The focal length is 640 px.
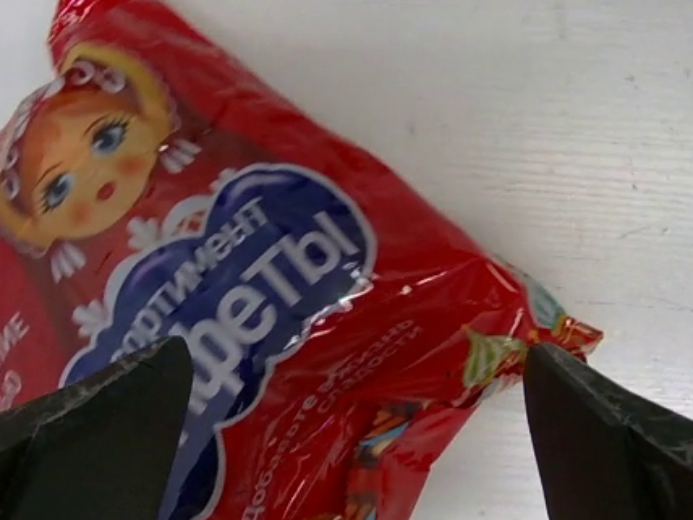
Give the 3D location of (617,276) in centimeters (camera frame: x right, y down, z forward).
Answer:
(9.9, 0.6, 22.6)

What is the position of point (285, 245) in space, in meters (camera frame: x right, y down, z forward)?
(-0.016, -0.004, 0.175)

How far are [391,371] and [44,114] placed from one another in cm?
13.0

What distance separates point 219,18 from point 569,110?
13.8cm

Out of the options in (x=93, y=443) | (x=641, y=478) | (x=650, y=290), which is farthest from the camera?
(x=650, y=290)

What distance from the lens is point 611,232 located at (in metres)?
0.226

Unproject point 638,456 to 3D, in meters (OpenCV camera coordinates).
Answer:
(0.039, 0.026, 0.081)

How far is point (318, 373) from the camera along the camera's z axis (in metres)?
0.174

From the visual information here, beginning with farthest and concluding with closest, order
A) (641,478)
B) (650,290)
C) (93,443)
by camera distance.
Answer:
(650,290) > (93,443) > (641,478)

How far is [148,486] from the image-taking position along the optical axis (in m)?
0.125

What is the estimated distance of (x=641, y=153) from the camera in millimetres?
222

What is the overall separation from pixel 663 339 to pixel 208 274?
0.162 metres

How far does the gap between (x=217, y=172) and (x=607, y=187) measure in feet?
0.450

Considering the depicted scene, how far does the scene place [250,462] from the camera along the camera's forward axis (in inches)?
6.92

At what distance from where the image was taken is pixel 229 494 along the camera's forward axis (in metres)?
0.176

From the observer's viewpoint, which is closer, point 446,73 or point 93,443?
point 93,443

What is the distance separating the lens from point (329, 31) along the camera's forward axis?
0.245 m

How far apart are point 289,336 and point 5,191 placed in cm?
10.2

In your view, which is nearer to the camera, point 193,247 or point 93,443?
point 93,443

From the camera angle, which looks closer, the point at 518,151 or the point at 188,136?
the point at 188,136

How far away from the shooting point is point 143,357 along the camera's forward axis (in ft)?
0.428

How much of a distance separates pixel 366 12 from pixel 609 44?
3.51 inches

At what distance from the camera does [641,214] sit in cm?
22.3
